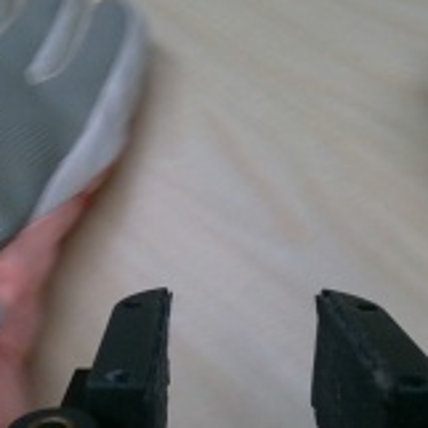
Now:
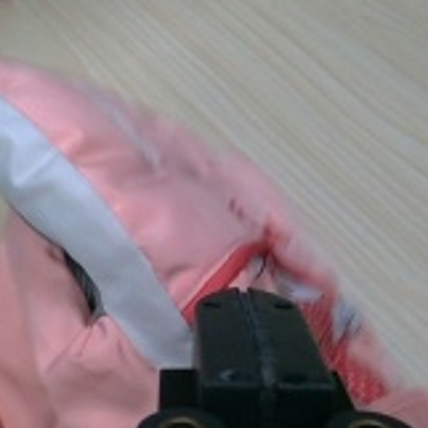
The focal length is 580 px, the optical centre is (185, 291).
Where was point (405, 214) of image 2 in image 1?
[293, 5]
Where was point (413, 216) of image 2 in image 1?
[302, 7]
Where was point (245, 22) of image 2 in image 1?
out of view
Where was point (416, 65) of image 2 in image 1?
out of view
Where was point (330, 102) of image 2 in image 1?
out of view
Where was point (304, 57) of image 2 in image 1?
out of view
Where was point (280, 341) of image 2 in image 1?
on the gripper
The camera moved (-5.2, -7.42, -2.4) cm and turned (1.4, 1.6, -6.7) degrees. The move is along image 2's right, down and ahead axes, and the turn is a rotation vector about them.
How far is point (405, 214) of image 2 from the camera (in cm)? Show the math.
In image 1: (293, 5)
Lens distortion: small
With the camera's turn undone = (293, 5) rotated by (-1.4, -1.6, 6.7) degrees = (306, 37)
Parallax in y = 37 - 214 = -177 px
Pixels from centre = 37 - 291 = -254 px
Depth = (focal length * move down - pixels from centre * move ahead) / parallax = (580 * (-7.42) - (-254) * (-2.4)) / (-177) = (-4303.6 - 609.6) / (-177) = -4913.2 / (-177) = 27.8 cm
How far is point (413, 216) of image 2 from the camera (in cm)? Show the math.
In image 1: (302, 7)
Lens distortion: small
With the camera's turn undone = (302, 7) rotated by (-1.4, -1.6, 6.7) degrees = (315, 40)
Parallax in y = 40 - 216 = -176 px
Pixels from centre = 40 - 291 = -251 px
Depth = (focal length * move down - pixels from centre * move ahead) / parallax = (580 * (-7.42) - (-251) * (-2.4)) / (-176) = (-4303.6 - 602.4) / (-176) = -4906 / (-176) = 27.9 cm
